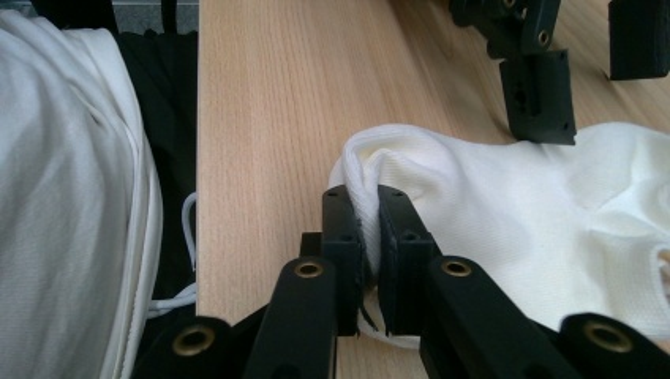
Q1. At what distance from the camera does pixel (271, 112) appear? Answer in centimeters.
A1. Roughly 15.0 centimeters.

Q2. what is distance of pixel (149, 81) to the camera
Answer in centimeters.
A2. Roughly 20.1 centimeters.

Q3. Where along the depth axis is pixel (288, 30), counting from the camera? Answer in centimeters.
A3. Roughly 17.5 centimeters.

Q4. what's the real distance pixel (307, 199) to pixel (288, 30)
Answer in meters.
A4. Roughly 0.096 meters.

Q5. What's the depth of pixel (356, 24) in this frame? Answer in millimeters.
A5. Roughly 183 millimeters.

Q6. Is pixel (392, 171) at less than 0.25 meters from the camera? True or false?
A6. True.

